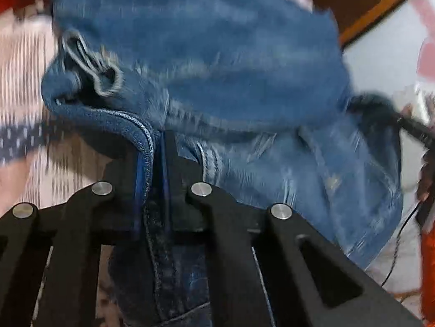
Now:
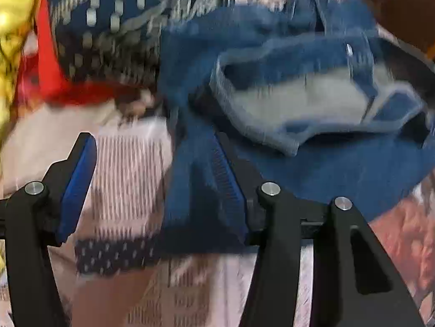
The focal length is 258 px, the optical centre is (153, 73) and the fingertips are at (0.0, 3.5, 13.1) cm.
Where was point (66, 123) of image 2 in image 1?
out of view
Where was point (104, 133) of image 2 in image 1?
[0, 33]
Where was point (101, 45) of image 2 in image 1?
out of view
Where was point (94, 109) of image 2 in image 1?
out of view
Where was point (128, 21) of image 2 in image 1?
out of view
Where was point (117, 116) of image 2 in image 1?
[13, 19]
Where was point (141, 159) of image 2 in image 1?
[26, 52]
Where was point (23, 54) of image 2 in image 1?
out of view
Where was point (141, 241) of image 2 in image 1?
[23, 129]
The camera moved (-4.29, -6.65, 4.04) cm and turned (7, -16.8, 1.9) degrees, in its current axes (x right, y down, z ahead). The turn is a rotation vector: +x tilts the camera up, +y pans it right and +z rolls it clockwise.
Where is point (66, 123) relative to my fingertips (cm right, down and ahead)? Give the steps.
In image 1: out of view, so can't triangulate
Depth by eye ≈ 26.6 cm
Right of the camera ≈ -9.5 cm
Down from the camera ≈ 5.4 cm
From the fingertips = (right, down, depth) − fingertips = (-9.5, 5.4, 26.6) − (0.0, 3.5, 13.1) = (-9.5, 1.9, 13.5) cm
If I closed now, would that point be between the fingertips? no
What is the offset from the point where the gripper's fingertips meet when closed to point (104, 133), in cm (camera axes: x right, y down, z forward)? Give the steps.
In image 1: (0, 33)
Lens distortion: too large to triangulate
Depth by eye ≈ 25.1 cm
Right of the camera ≈ -4.9 cm
Down from the camera ≈ 6.0 cm
From the fingertips = (right, down, depth) − fingertips = (-4.9, 6.0, 25.1) − (0.0, 3.5, 13.1) = (-4.9, 2.5, 12.0) cm
If I closed now, would that point be between the fingertips? no
